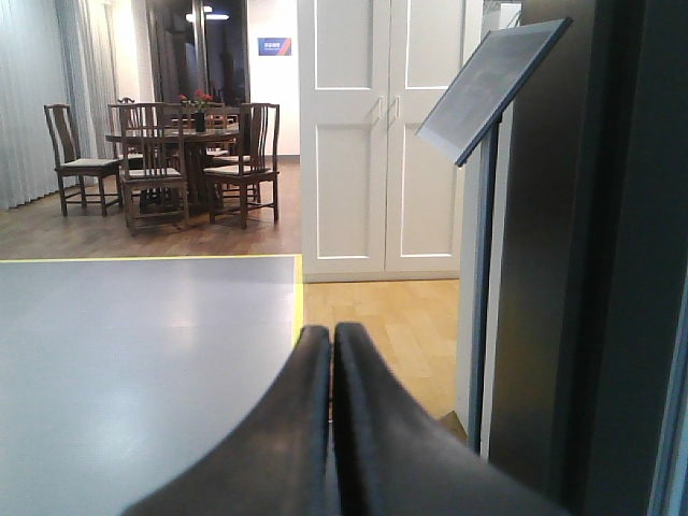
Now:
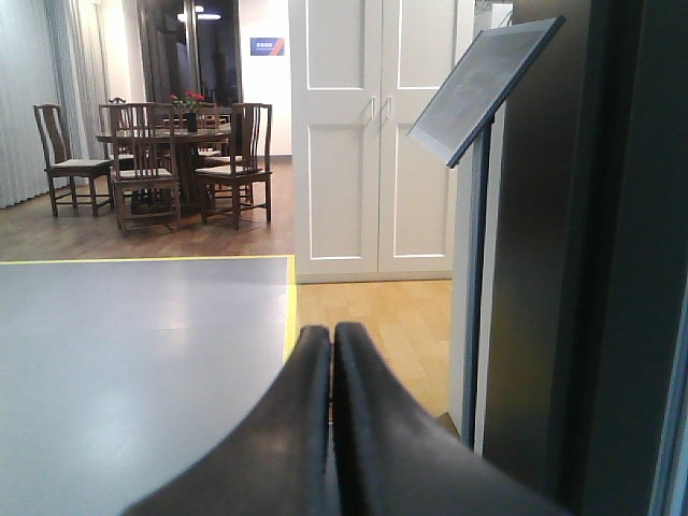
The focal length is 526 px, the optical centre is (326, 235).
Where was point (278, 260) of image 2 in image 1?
[286, 259]
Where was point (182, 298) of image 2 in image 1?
[190, 296]
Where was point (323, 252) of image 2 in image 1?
[329, 251]
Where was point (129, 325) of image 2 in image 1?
[137, 323]
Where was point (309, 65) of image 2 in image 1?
[316, 65]
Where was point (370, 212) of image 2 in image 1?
[377, 212]
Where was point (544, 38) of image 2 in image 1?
[552, 38]
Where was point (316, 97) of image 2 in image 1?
[324, 97]
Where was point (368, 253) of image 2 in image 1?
[375, 252]
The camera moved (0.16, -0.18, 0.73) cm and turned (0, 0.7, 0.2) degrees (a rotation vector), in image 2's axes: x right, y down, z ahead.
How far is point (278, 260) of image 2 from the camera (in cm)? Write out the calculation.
Match in image 1: (286, 259)
Lens distortion: small
Corrected for the turn = (286, 259) rotated by (0, -0.7, -0.2) degrees = (280, 259)
Parallax in x = 280 - 278 = 2 px, too small to triangulate
Depth by eye ≈ 326.9 cm
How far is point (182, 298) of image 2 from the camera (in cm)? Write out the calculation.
Match in image 1: (190, 296)
Lens distortion: small
Corrected for the turn = (190, 296) rotated by (0, -0.7, -0.2) degrees = (183, 297)
Parallax in x = 183 - 182 = 1 px, too small to triangulate
Depth by eye ≈ 276.7 cm
